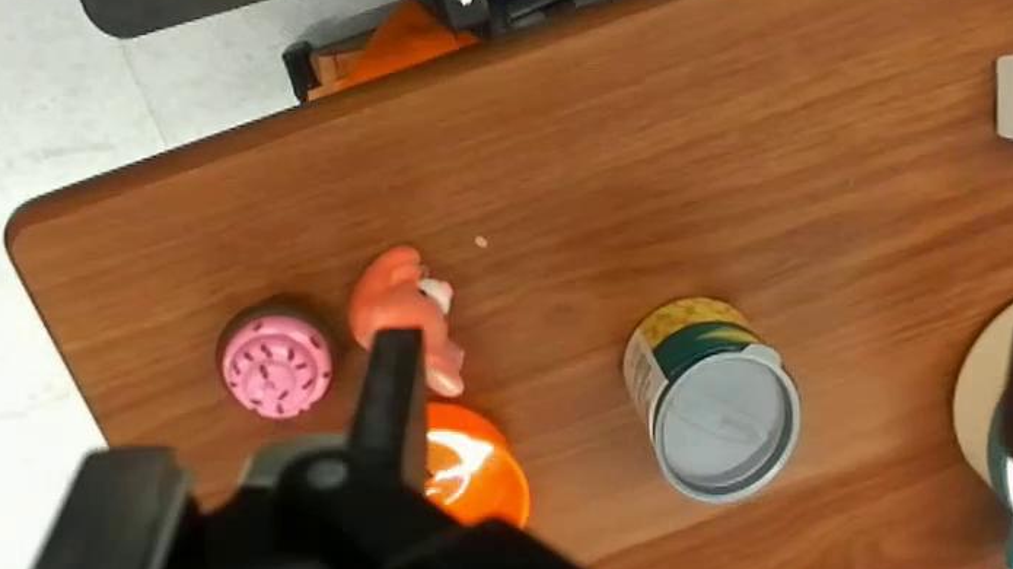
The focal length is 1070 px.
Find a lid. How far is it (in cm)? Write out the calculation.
Location: (726, 425)
Opposite edges: (667, 472), (787, 378)
Span in the image = sqrt((787 - 667)^2 + (472 - 378)^2) = 152 px
Physical span: about 6.5 cm
Distance = focal length * physical span / span in the image = 1070 * 6.5 / 152 = 45.8 cm
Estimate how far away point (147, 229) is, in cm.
45.9
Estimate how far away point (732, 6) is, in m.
0.455
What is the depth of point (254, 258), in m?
0.468
